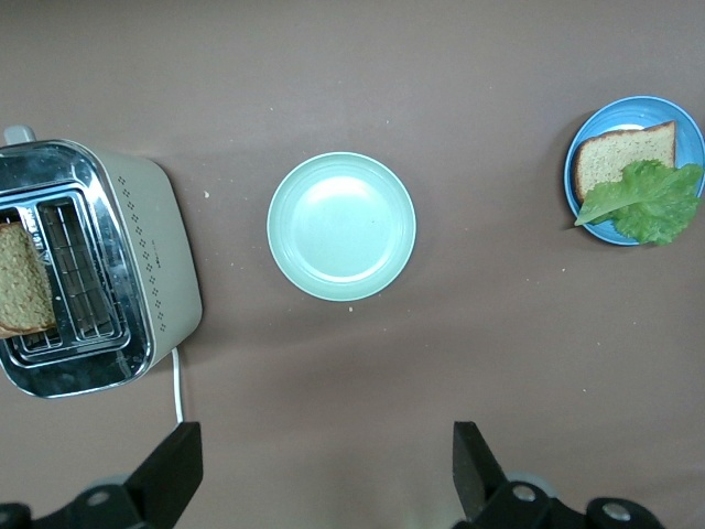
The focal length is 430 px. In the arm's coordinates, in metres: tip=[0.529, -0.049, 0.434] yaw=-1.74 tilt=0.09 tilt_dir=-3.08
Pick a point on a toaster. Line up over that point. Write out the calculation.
Toaster: at (154, 276)
Spot straight below the gripper: (341, 259)
Error right in the image ≈ -0.198 m
Error up in the image ≈ 0.008 m (as if seen from straight overhead; perspective puts the point's pixel below the landing spot)
Image right, in the arm's axes = (cos(yaw), sin(yaw)) = (cos(-1.74), sin(-1.74)) = (-0.168, -0.986)
Image up, in the arm's axes = (-sin(yaw), cos(yaw)) = (0.986, -0.168)
Move = error right × image right + error up × image up = -0.198 × (-0.168, -0.986) + 0.008 × (0.986, -0.168) = (0.041, 0.194) m
Goal = tip + move = (0.529, -0.049) + (0.041, 0.194) = (0.570, 0.145) m
Distance to move = √(0.041² + 0.194²) = 0.198 m
Lined up already (within 0.02 m)? 0.198 ≥ 0.02, so no
